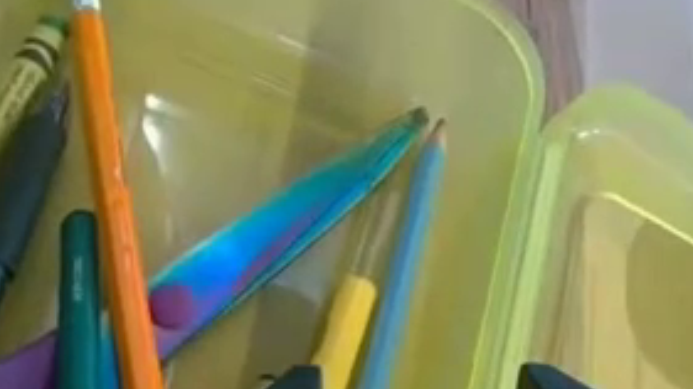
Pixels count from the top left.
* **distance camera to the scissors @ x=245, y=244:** 7 in
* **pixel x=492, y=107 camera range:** 8 in
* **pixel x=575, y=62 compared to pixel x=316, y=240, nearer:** pixel x=316, y=240
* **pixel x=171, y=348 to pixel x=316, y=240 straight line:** 2 in
